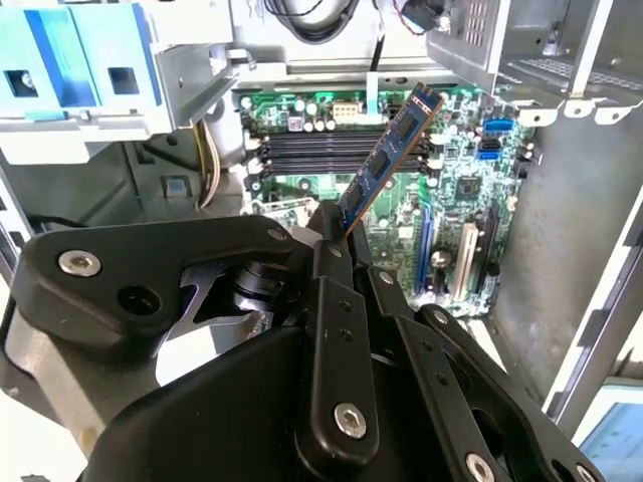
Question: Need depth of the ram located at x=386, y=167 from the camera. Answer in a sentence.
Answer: The camera sees the ram located at x=386, y=167 at a depth of 13.4 centimeters.

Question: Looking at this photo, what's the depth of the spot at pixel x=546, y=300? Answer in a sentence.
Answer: The estimated depth of the spot at pixel x=546, y=300 from the camera is 32.7 centimeters.

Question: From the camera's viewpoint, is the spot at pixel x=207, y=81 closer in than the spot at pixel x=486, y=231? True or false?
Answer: true

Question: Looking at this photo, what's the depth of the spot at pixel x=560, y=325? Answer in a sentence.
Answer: From the lens, the spot at pixel x=560, y=325 is about 30.9 centimeters away.

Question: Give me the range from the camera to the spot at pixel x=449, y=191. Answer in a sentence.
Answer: The estimated depth of the spot at pixel x=449, y=191 from the camera is 35.9 centimeters.

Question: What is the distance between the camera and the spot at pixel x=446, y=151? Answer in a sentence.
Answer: From the viewpoint of this photo, the spot at pixel x=446, y=151 is 33.8 centimeters away.

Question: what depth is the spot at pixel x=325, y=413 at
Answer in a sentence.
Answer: The camera sees the spot at pixel x=325, y=413 at a depth of 6.2 centimeters.

